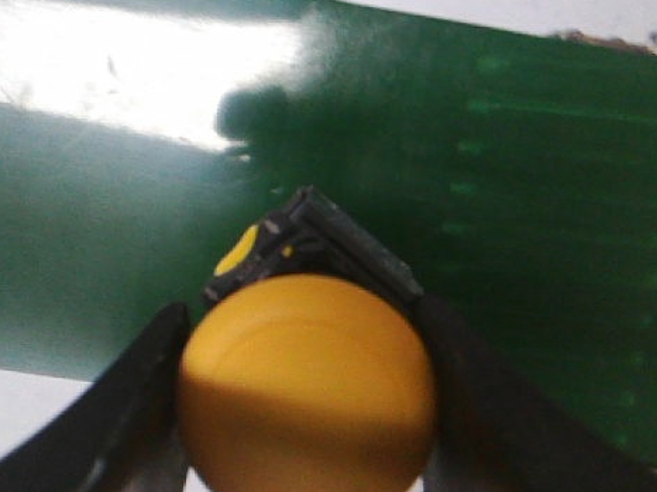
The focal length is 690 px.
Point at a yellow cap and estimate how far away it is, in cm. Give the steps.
Location: (309, 394)
Edge pixels: (178, 397), (434, 397)
Apparent size = 434 - 178 = 256 px
Actual size ≈ 3.5 cm
Depth = focal length * actual size / apparent size = 690 * 3.5 / 256 = 9.4 cm
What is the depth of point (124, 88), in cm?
23.8
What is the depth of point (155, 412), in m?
0.087
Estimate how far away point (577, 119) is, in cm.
24.5
